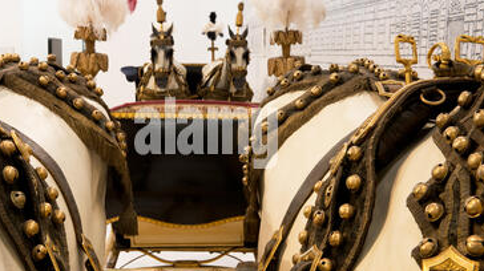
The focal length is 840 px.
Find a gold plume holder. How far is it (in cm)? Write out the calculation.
Location: (89, 52)
Opposite edges: (88, 27), (92, 76)
Span in the image = √((92 − 88)² + (76 − 27)²) = 49 px
True span ≈ 17.0 cm
Depth = focal length × true span ÷ span in the image = 840 × 17.0 ÷ 49 = 291.4 cm
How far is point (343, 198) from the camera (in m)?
1.58
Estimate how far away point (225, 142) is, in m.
2.39
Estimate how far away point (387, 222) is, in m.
1.53
